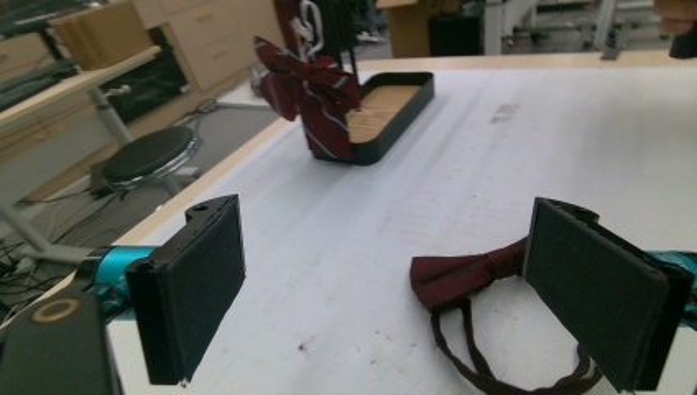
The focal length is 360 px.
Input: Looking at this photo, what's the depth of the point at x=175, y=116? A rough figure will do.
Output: 254 cm
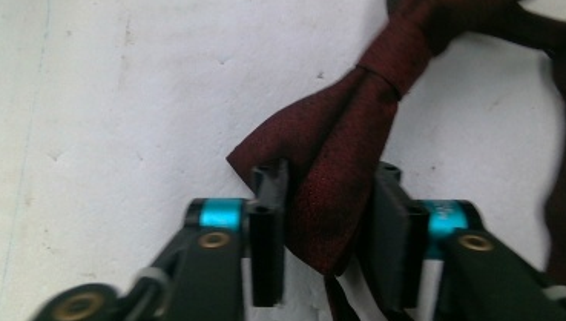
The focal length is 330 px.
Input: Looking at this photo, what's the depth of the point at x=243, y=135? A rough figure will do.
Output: 12 cm
